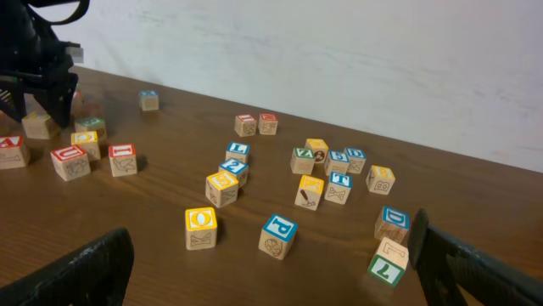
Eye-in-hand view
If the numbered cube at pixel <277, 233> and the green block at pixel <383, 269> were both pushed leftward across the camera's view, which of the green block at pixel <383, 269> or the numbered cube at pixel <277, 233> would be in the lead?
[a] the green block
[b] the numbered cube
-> [b]
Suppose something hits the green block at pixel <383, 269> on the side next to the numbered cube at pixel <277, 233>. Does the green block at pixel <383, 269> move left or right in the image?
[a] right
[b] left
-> [a]
